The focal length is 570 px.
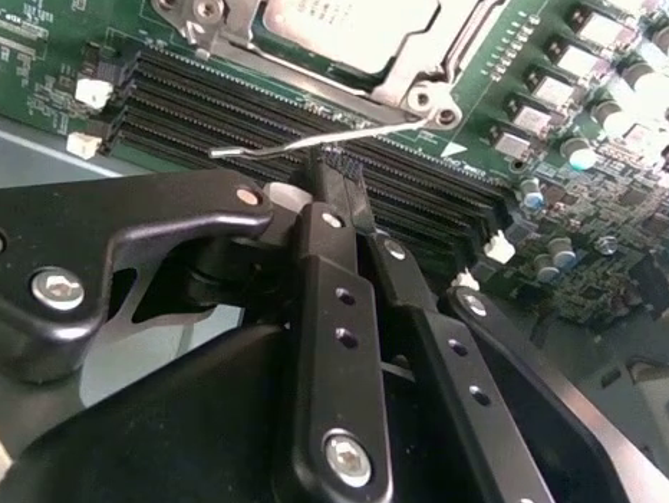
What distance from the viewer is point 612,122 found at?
17.7 cm

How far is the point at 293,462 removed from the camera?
0.212ft

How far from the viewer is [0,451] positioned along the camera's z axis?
0.061m

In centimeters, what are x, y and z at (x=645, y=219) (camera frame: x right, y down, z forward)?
(11.1, -1.2, 21.3)

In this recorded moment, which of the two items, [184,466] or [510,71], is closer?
[184,466]

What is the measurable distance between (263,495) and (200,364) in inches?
0.80

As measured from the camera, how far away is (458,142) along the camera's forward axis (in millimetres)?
193

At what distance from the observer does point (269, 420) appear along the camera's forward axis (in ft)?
0.249

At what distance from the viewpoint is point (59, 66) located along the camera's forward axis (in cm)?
17.5

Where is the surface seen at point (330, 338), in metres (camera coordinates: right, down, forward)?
(-0.001, 0.013, 0.085)

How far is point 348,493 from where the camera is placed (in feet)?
0.208

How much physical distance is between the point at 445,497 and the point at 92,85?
0.145 metres

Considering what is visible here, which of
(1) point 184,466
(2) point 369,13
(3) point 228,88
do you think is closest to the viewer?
(1) point 184,466

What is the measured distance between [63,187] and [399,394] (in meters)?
0.063

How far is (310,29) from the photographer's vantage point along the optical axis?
15.8 centimetres

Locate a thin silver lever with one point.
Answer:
(300, 142)

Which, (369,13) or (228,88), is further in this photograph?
(228,88)

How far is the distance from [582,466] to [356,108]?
12.2 centimetres
